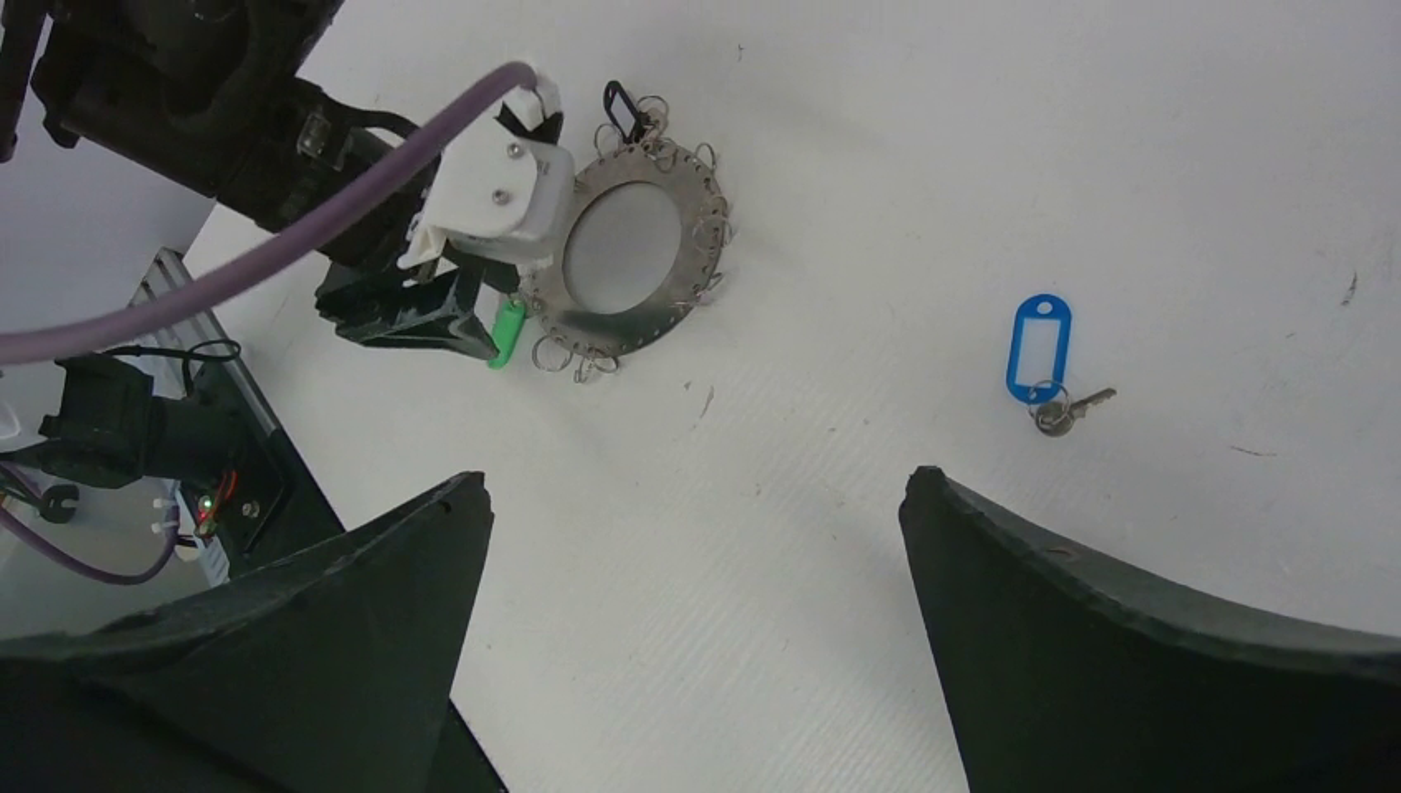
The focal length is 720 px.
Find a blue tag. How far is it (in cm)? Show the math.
Position in the image: (1043, 309)
Endpoints: (1031, 404), (1047, 295)
Size in the image = √((1047 - 1031)² + (404 - 295)²) = 110 px
True size ≈ 4.9 cm
Depth = focal length · true size / size in the image = 720 · 4.9 / 110 = 32.1 cm
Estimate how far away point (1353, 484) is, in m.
0.246
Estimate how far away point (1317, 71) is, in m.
0.279
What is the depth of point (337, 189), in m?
0.285
